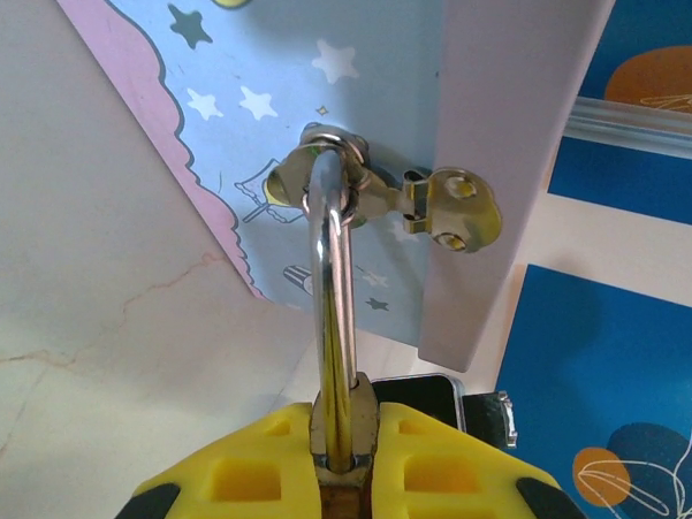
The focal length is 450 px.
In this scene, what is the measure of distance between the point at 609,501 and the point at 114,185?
60.6 cm

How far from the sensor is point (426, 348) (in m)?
0.13

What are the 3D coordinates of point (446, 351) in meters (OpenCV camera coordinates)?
(0.029, 0.027, 0.131)

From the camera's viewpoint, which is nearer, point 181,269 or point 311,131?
point 311,131

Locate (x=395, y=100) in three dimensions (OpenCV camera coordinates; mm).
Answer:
(7, -23, 65)

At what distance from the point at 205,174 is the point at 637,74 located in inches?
25.97

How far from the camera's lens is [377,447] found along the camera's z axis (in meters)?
0.08

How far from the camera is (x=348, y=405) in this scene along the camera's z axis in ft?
0.25

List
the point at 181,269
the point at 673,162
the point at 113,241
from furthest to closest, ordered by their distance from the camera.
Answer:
the point at 673,162
the point at 181,269
the point at 113,241

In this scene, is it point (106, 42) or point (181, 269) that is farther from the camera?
point (181, 269)

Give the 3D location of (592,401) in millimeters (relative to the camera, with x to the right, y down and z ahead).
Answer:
(296, 170, 541)

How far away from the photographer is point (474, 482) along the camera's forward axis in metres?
0.07

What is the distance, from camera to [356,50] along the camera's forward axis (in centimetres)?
6.1

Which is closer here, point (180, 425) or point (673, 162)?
point (180, 425)

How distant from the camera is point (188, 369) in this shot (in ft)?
0.43

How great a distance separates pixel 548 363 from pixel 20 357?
0.59 m

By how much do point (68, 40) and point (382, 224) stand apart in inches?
2.47

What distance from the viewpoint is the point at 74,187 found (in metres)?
0.08

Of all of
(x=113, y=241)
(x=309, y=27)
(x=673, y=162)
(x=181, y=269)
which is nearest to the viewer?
(x=309, y=27)

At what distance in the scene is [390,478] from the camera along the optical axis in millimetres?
65

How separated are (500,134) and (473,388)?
1.818 ft

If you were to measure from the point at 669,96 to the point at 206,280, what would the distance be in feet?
2.25

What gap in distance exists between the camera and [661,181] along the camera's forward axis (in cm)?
62.2
